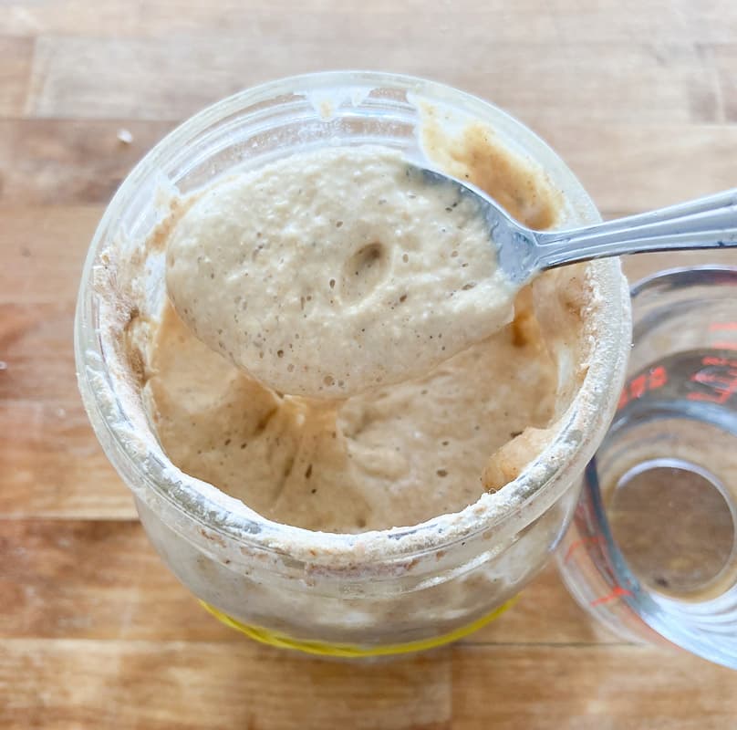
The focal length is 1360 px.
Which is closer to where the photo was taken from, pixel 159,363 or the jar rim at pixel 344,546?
jar rim at pixel 344,546

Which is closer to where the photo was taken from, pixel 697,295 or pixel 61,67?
pixel 697,295

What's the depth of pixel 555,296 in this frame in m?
0.274

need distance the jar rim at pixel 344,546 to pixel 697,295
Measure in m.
0.112

